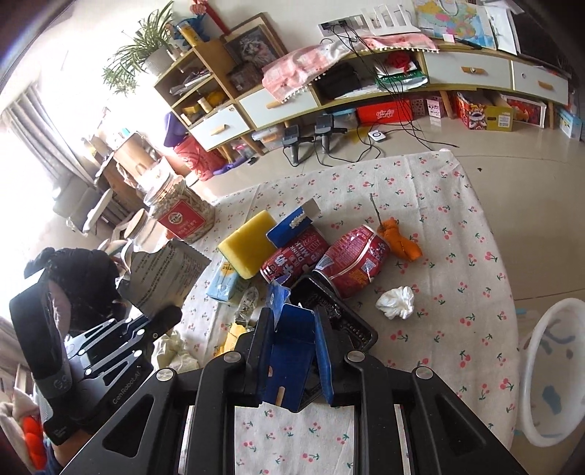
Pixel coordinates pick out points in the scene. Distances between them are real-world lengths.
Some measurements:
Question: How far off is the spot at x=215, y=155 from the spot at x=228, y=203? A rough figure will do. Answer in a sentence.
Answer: distance from the spot at x=228, y=203 to the spot at x=215, y=155 is roughly 1127 mm

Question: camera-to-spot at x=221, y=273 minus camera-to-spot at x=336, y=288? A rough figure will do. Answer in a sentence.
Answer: The depth of the spot at x=221, y=273 minus the depth of the spot at x=336, y=288 comes out to 91 mm.

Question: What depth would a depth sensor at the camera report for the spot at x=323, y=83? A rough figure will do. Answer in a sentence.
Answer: From where the picture was taken, the spot at x=323, y=83 is about 825 mm away.

